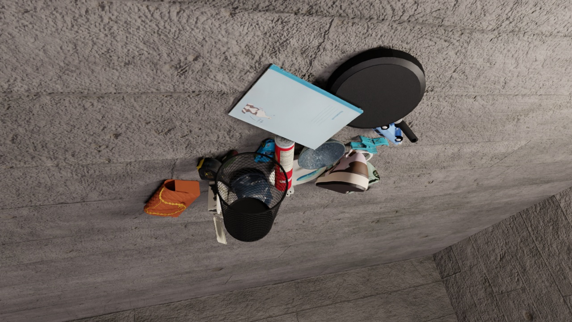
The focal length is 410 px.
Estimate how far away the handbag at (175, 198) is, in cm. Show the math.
Edge pixels: (144, 211), (198, 182)
Physical size across the line of sight ≈ 18.5 cm
Apparent size = sqrt((198 - 144)^2 + (211 - 182)^2) = 61 px
Distance from the camera = focal length * physical size / apparent size = 410 * 18.5 / 61 = 124.3 cm
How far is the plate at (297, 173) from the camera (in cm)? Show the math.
Edge pixels: (269, 178), (326, 167)
Physical size across the line of sight ≈ 17.9 cm
Apparent size = sqrt((326 - 269)^2 + (178 - 167)^2) = 58 px
Distance from the camera = focal length * physical size / apparent size = 410 * 17.9 / 58 = 126.5 cm
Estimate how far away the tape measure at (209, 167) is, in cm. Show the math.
Edge pixels: (196, 166), (220, 166)
Physical size across the line of sight ≈ 6.4 cm
Apparent size = 220 - 196 = 24 px
Distance from the camera = focal length * physical size / apparent size = 410 * 6.4 / 24 = 109.3 cm
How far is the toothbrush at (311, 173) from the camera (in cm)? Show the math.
Edge pixels: (297, 180), (334, 165)
Physical size across the line of sight ≈ 12.2 cm
Apparent size = sqrt((334 - 297)^2 + (180 - 165)^2) = 40 px
Distance from the camera = focal length * physical size / apparent size = 410 * 12.2 / 40 = 125.0 cm
